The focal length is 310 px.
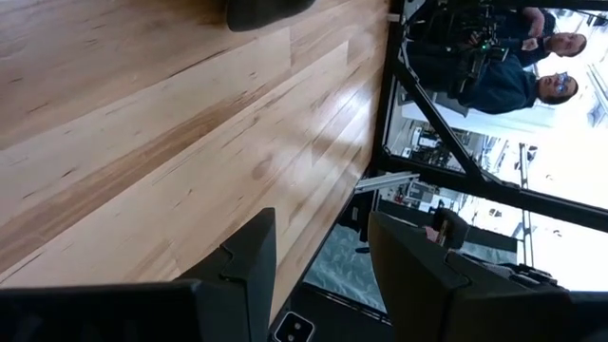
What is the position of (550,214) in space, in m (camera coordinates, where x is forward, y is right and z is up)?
(0.599, 0.481, -0.080)

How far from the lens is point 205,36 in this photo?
17.9cm

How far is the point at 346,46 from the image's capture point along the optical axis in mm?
385

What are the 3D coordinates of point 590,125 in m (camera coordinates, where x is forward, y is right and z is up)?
(3.718, 3.469, 0.585)

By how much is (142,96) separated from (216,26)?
65 millimetres

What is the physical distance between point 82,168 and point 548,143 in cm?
508.2

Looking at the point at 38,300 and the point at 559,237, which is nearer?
the point at 38,300

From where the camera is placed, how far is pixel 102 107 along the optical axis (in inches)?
5.40

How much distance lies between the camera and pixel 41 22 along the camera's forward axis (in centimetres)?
11.0

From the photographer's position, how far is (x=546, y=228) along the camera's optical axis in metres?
4.041

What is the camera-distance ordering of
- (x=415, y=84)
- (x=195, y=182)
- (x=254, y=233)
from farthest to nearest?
(x=415, y=84), (x=195, y=182), (x=254, y=233)

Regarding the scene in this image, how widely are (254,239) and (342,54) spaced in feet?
1.141

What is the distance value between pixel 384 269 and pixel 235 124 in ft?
0.555

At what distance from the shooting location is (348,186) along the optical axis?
593 mm

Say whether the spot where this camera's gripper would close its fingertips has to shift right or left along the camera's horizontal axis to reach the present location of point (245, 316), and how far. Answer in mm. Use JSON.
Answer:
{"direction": "left", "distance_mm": 22}

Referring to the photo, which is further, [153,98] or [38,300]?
[153,98]

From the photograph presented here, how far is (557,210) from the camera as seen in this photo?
591mm

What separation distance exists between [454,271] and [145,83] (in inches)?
6.18

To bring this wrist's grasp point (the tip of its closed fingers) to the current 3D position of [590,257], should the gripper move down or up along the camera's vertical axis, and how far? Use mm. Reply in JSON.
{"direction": "down", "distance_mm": 970}

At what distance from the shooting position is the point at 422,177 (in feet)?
2.257

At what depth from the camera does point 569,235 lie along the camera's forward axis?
381.4 cm

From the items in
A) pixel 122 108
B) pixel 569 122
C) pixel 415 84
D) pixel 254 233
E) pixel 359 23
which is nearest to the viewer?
pixel 254 233

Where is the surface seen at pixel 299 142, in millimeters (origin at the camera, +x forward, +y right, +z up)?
(340, -7, 35)

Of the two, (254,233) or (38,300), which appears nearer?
(38,300)

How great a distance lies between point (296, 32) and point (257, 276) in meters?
0.249

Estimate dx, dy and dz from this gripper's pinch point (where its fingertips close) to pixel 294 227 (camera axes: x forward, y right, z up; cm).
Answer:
(28.4, -2.6, -4.9)

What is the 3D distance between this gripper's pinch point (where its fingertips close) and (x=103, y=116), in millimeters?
116
